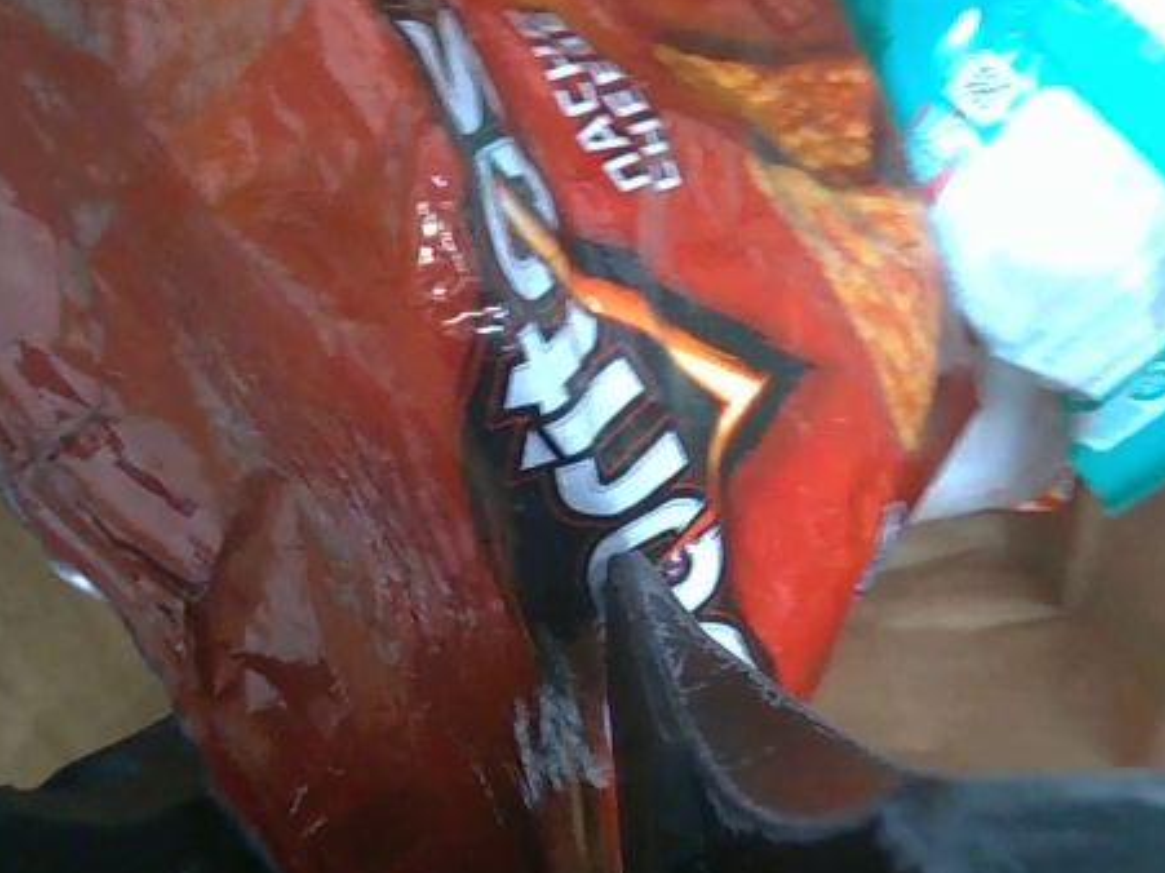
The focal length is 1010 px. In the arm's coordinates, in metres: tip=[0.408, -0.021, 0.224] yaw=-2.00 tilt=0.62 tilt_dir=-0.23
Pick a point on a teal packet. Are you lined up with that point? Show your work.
Teal packet: pixel (1124, 114)
Where the gripper would land if lowered vertically: (512, 572)
Offset right in the image ≈ 0.113 m
Offset up in the image ≈ 0.070 m
Image right, in the arm's axes = (cos(yaw), sin(yaw)) = (cos(-2.00), sin(-2.00)) = (-0.416, -0.909)
Image up, in the arm's axes = (-sin(yaw), cos(yaw)) = (0.909, -0.416)
Move = offset right * image right + offset up * image up = 0.113 * (-0.416, -0.909) + 0.070 * (0.909, -0.416) = (0.017, -0.132) m
Target = tip + move = (0.408, -0.021) + (0.017, -0.132) = (0.425, -0.153) m
Length of the move = sqrt(0.017^2 + (-0.132)^2) = 0.133 m
Lined up (within 0.02 m)? 0.133 >= 0.02, so no
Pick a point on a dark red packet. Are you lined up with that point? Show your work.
Dark red packet: pixel (378, 293)
Where the gripper would land if lowered vertically: (512, 572)
Offset right in the image ≈ -0.012 m
Offset up in the image ≈ 0.043 m
Image right, in the arm's axes = (cos(yaw), sin(yaw)) = (cos(-2.00), sin(-2.00)) = (-0.416, -0.909)
Image up, in the arm's axes = (-sin(yaw), cos(yaw)) = (0.909, -0.416)
Move = offset right * image right + offset up * image up = -0.012 * (-0.416, -0.909) + 0.043 * (0.909, -0.416) = (0.044, -0.007) m
Target = tip + move = (0.408, -0.021) + (0.044, -0.007) = (0.452, -0.028) m
Length of the move = sqrt(0.044^2 + (-0.007)^2) = 0.045 m
Lined up (within 0.02 m)? 0.045 >= 0.02, so no
